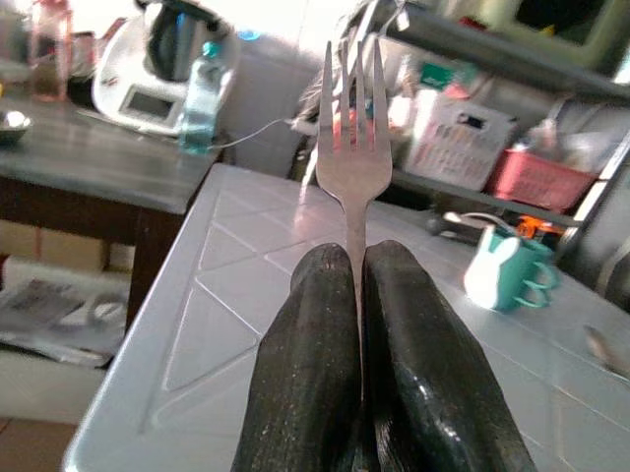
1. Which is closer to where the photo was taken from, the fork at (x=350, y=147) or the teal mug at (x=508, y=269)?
It's the fork.
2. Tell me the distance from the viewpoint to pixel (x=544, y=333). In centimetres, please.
Its depth is about 48.6 cm.
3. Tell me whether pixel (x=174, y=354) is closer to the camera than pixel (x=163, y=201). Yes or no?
Yes
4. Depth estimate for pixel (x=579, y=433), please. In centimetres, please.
The camera is 31.4 cm from pixel (x=579, y=433).
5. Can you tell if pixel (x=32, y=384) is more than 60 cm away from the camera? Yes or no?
Yes
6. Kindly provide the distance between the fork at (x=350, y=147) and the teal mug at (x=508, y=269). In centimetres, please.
Around 42.8 cm.
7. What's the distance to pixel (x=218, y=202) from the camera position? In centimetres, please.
Roughly 60.8 cm from the viewpoint.
